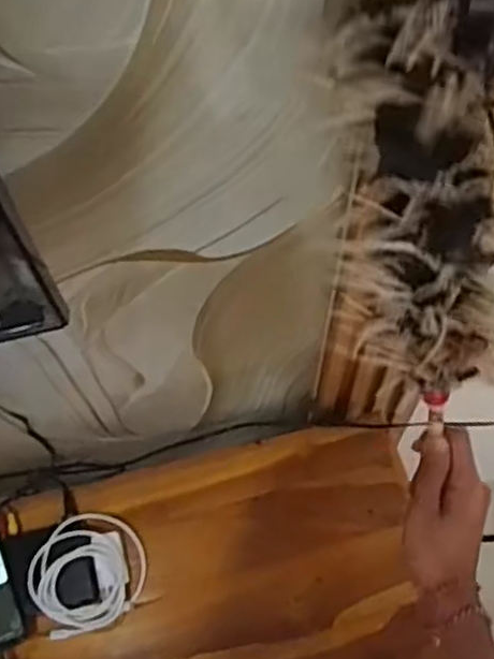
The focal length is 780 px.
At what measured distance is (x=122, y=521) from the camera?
3.013ft

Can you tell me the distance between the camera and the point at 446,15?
44.9 centimetres

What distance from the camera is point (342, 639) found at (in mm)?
865

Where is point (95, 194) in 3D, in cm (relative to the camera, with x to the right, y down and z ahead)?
(-11.4, -10.0, 59.0)

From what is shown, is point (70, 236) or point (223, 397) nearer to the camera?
point (70, 236)

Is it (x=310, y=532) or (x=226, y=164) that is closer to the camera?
(x=226, y=164)

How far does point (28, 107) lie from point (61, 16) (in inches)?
2.59

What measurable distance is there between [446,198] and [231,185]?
18.3 centimetres

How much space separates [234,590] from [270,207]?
1.586 ft

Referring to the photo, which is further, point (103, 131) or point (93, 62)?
point (103, 131)

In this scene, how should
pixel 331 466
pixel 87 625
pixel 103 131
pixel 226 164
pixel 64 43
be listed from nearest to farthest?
pixel 64 43 → pixel 103 131 → pixel 226 164 → pixel 87 625 → pixel 331 466

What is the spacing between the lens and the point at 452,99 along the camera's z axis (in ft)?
1.467

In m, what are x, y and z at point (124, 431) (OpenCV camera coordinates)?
(-0.155, 0.130, 0.973)

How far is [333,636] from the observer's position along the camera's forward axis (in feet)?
2.843

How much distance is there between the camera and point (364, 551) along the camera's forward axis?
35.50 inches

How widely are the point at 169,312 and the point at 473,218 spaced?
33.0 centimetres

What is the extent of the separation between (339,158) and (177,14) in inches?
7.78

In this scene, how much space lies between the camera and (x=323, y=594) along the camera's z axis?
887 mm

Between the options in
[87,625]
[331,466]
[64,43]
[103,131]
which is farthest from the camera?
[331,466]

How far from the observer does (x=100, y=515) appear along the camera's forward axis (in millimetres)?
914

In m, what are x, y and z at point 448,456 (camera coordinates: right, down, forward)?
(0.155, 0.098, 0.593)

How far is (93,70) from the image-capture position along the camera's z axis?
1.609ft

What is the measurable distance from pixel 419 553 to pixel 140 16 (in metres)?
0.414
